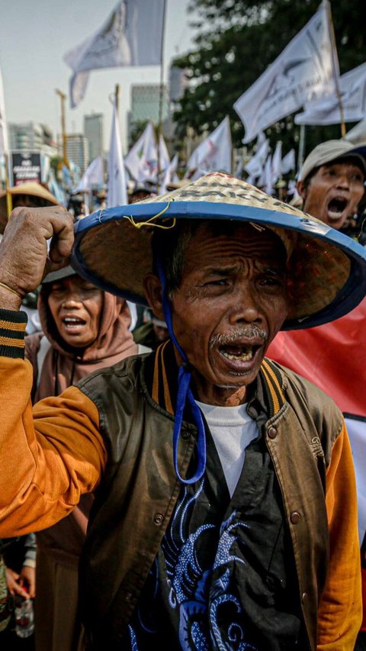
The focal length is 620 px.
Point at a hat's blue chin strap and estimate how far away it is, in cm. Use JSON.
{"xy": [184, 394], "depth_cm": 96.4}
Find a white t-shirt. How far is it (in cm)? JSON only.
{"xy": [230, 437], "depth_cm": 100.5}
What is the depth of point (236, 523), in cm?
96.0
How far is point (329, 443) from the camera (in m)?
1.031
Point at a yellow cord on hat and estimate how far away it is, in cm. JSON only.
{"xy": [151, 220], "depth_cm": 92.8}
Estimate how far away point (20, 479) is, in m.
0.805
